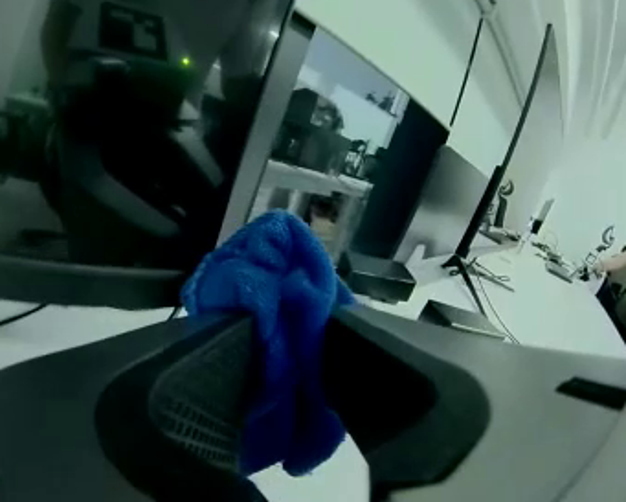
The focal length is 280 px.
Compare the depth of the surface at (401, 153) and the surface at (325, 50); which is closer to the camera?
Closer: the surface at (325, 50)

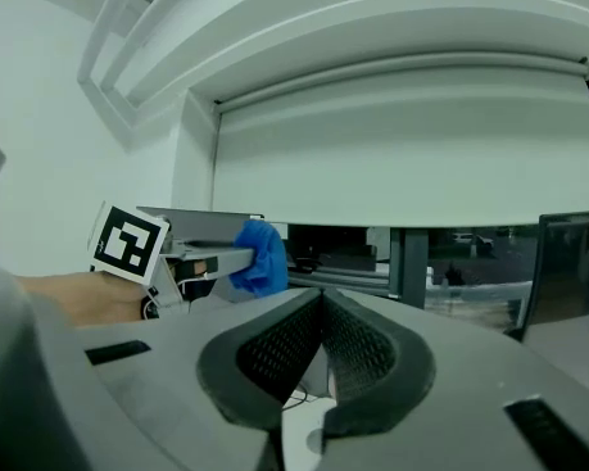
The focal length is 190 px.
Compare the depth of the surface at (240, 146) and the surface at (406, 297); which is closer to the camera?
Closer: the surface at (406, 297)

